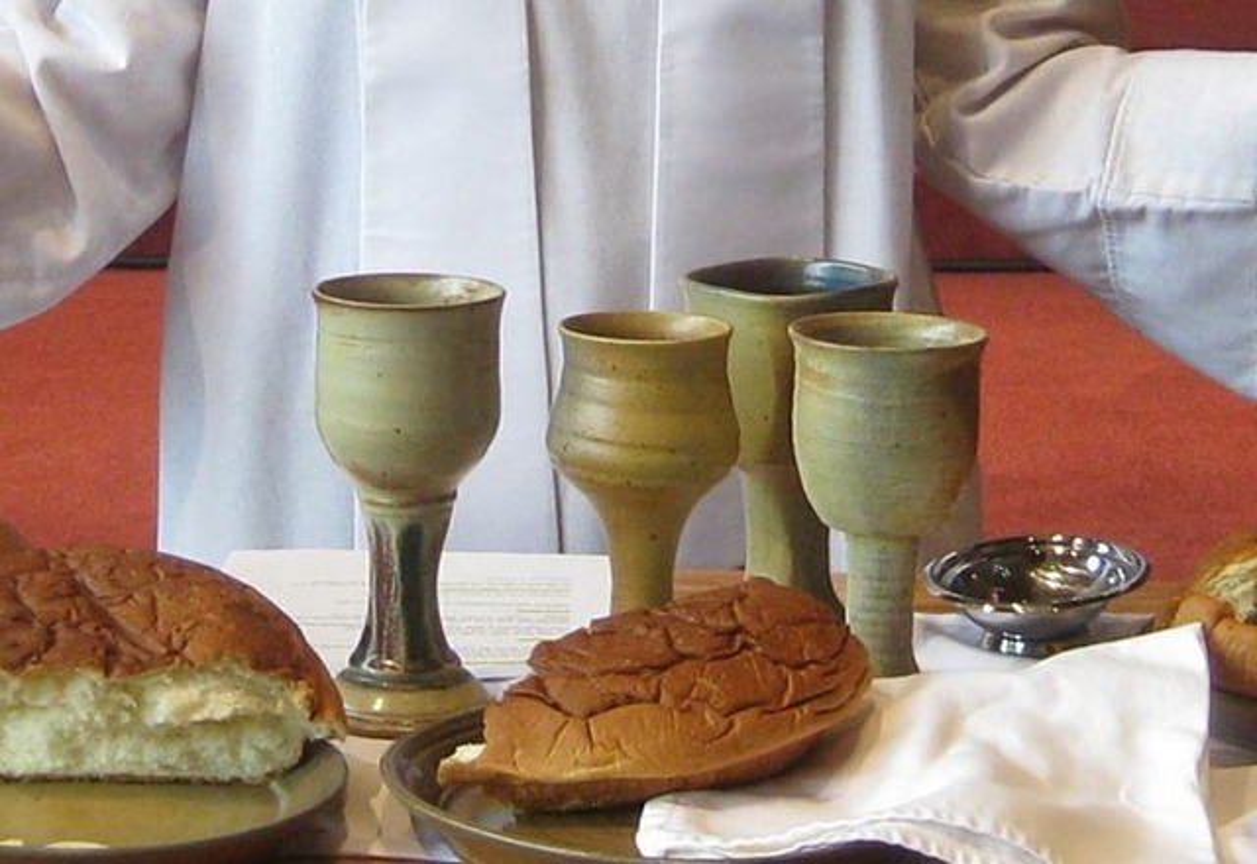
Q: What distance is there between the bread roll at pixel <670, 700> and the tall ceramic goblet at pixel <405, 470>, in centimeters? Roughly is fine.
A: About 20 centimeters.
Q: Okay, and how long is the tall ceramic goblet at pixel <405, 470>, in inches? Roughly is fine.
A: around 8 inches
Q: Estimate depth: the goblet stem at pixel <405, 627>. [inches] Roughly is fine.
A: I'd estimate 66 inches.
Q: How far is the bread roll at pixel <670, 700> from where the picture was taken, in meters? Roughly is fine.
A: Looks like 1.48 meters.
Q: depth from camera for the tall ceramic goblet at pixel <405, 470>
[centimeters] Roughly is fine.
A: 161 centimeters, roughly.
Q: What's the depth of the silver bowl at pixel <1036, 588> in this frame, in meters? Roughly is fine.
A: Depth: 1.74 meters.
